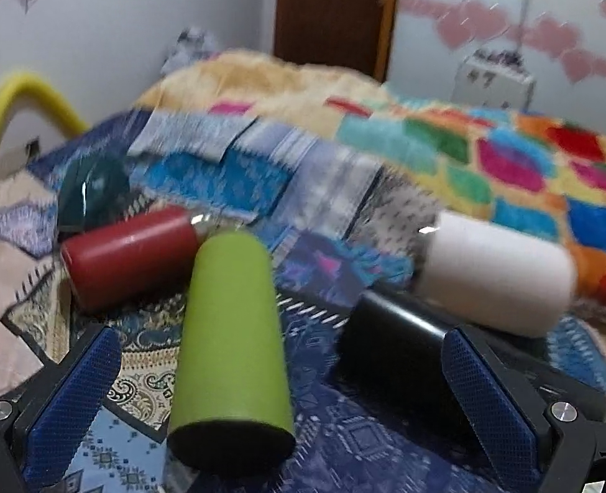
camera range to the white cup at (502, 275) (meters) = 0.26
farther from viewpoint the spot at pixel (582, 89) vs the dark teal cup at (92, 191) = spot at pixel (582, 89)
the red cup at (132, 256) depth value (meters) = 0.27
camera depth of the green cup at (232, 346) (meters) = 0.19
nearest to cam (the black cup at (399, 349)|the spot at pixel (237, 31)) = black cup at (399, 349)
